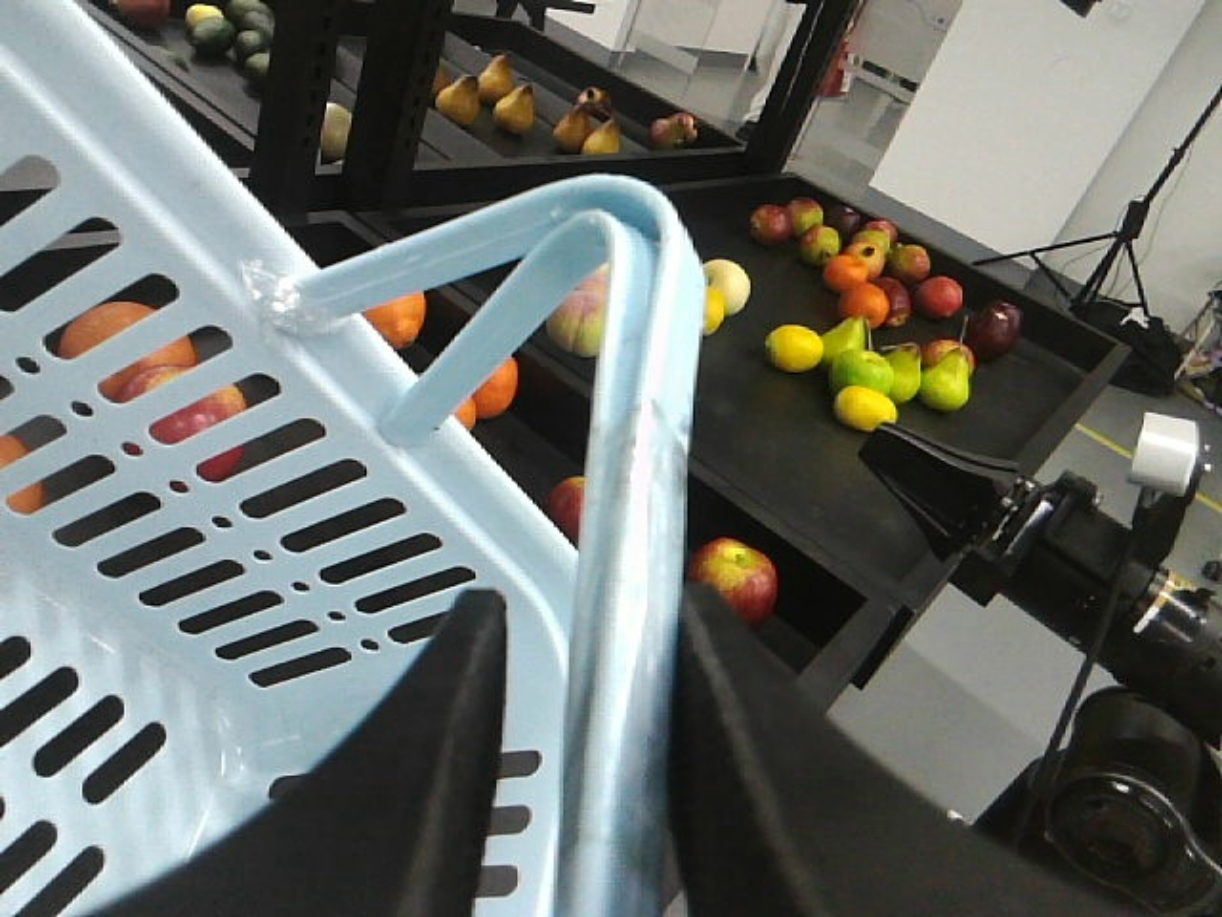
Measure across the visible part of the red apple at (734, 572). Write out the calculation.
Physical size ≈ 7.1 cm
Opposite edges: (701, 547), (774, 602)
Apparent size = √((774 - 701)² + (602 - 547)²) = 91 px
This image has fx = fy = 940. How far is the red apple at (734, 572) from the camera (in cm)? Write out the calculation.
Distance from the camera = focal length · physical size / apparent size = 940 · 7.1 / 91 = 73.3 cm
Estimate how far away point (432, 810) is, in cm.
7.2
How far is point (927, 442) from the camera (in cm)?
49.3
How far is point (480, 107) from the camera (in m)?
1.778
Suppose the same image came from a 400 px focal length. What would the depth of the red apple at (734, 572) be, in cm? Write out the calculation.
Distance from the camera = focal length · physical size / apparent size = 400 · 7.1 / 91 = 31.2 cm
